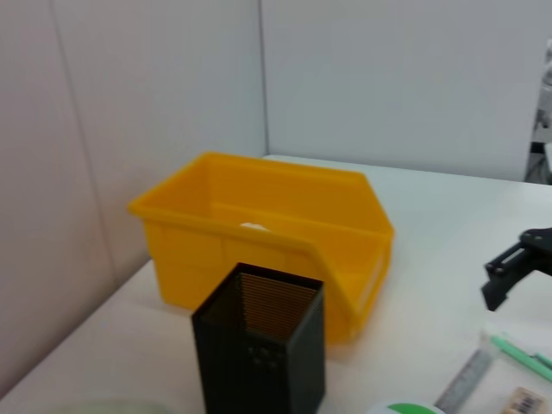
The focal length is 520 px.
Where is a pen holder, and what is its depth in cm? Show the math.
Pixel: (260, 325)
Opposite edges: (195, 338), (323, 338)
Span in pixels = 323 - 195 = 128 px
True span ~ 9.4 cm
Distance = focal length * true span / span in pixels = 520 * 9.4 / 128 = 38.2 cm
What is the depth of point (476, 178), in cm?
75.8
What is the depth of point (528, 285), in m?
0.53
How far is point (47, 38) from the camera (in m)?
0.44
